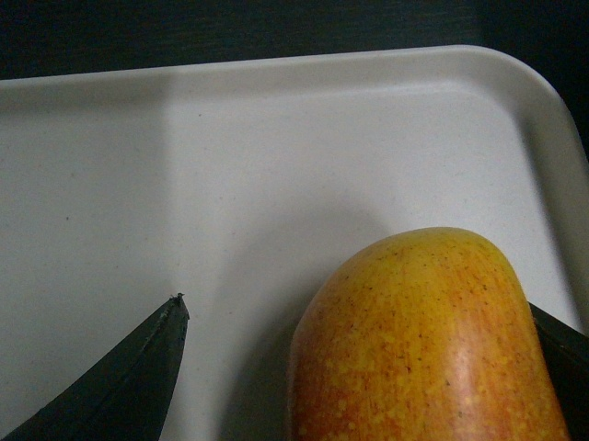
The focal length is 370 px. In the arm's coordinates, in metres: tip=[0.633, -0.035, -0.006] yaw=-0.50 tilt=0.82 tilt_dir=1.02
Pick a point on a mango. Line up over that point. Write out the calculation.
Mango: pixel (369, 316)
Spot straight below the gripper: (335, 312)
Gap right in the image: about 0.002 m
Gap up in the image: about -0.004 m
Image right, in the arm's axes = (cos(yaw), sin(yaw)) = (cos(-0.50), sin(-0.50)) = (0.878, -0.479)
Image up, in the arm's axes = (-sin(yaw), cos(yaw)) = (0.479, 0.878)
Move = gap right * image right + gap up * image up = 0.002 * (0.878, -0.479) + (-0.004) * (0.479, 0.878) = (0.000, -0.004) m
Target = tip + move = (0.633, -0.035) + (0.000, -0.004) = (0.633, -0.039) m
Distance to move = sqrt(0.000^2 + (-0.004)^2) = 0.004 m
Lined up to begin with (within 0.02 m)? 0.004 < 0.02, so yes
